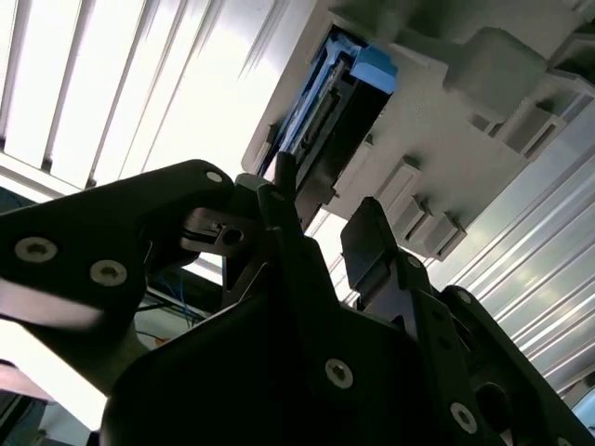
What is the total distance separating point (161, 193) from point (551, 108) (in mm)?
309

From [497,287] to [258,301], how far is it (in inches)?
14.78

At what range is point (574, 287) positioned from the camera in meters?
0.38

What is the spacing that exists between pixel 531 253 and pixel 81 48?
0.43 meters

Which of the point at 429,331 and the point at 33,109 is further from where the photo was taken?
the point at 33,109

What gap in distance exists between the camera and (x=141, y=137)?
1.018 ft

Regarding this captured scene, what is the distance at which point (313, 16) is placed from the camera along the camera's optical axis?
0.26 metres

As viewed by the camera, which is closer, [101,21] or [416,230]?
[101,21]

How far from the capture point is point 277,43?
0.27 meters

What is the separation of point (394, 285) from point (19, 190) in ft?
1.20

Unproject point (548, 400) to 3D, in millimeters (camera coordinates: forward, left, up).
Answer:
(90, -62, -44)

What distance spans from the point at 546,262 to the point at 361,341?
368 mm

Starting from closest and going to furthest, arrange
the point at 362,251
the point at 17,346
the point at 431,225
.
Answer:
the point at 17,346 < the point at 362,251 < the point at 431,225

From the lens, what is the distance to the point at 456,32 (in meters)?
0.26

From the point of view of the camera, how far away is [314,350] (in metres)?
0.07

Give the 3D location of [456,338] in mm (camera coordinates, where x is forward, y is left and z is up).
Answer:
(88, -38, -28)

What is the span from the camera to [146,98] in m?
0.29

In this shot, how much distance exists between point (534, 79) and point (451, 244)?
20.0 centimetres

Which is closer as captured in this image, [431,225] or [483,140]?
[483,140]

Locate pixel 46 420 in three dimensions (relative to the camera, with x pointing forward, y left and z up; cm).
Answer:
(168.7, 116.2, -92.5)

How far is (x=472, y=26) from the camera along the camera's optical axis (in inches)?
10.04

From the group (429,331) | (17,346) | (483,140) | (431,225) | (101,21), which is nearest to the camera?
(17,346)

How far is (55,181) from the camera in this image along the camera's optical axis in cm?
33.2
